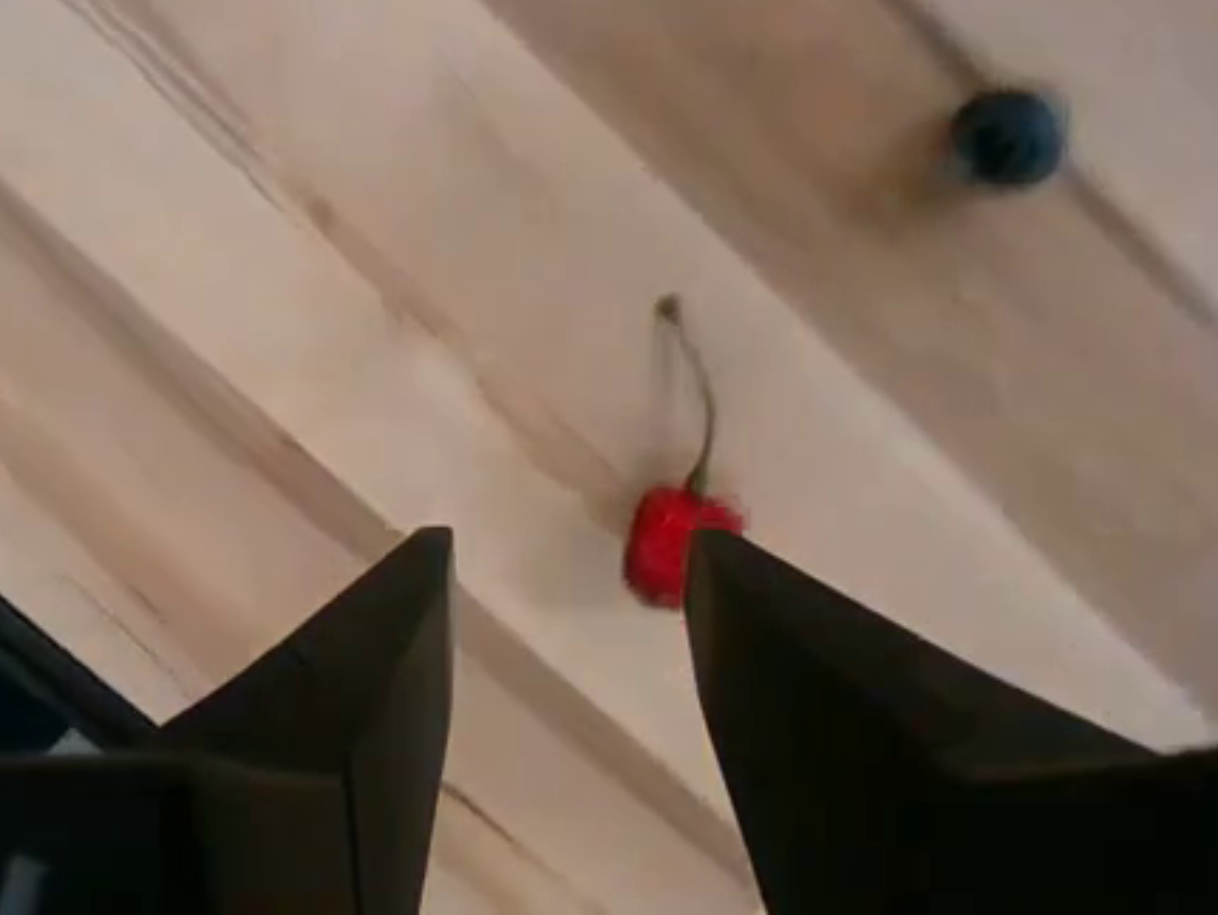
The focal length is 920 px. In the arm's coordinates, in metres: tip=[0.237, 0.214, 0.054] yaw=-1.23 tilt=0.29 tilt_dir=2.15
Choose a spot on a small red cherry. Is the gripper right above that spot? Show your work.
Small red cherry: pixel (664, 542)
Spot straight below the gripper: (652, 378)
Error right in the picture: about 0.006 m
Error up in the picture: about -0.028 m
Picture right, in the arm's axes = (cos(yaw), sin(yaw)) = (cos(-1.23), sin(-1.23)) = (0.334, -0.942)
Picture up, in the arm's axes = (-sin(yaw), cos(yaw)) = (0.942, 0.334)
Move = error right * picture right + error up * picture up = 0.006 * (0.334, -0.942) + (-0.028) * (0.942, 0.334) = (-0.024, -0.015) m
Target = tip + move = (0.237, 0.214) + (-0.024, -0.015) = (0.213, 0.199) m
Length of the move = sqrt((-0.024)^2 + (-0.015)^2) = 0.028 m
Lined up (within 0.02 m)? 0.028 >= 0.02, so no
